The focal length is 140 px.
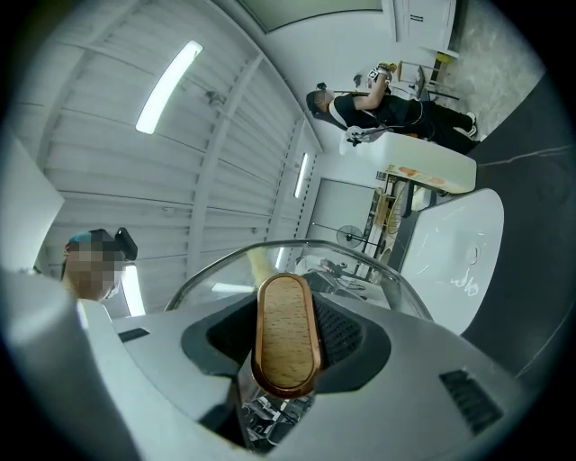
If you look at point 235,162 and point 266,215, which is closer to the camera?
point 235,162

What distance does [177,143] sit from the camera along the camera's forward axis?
48.07 inches

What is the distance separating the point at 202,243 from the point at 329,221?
395.2 cm

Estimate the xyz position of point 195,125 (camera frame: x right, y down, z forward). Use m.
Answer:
(-1.185, -1.316, 1.309)

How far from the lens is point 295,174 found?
369.2 centimetres

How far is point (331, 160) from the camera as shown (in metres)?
4.39

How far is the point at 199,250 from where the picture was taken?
1.77 meters

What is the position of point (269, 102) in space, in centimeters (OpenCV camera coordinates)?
(-35.9, -250.6, 213.5)

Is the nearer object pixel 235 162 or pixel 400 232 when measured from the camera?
pixel 400 232

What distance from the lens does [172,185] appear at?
1.35 metres

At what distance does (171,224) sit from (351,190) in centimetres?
479.5

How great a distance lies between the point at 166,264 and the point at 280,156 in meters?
3.05

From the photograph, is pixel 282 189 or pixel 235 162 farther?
pixel 282 189

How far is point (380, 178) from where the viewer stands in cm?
376.0

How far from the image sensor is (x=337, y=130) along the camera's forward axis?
3.15m

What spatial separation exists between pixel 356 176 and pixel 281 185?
8.802ft

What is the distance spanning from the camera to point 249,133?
207.3 cm
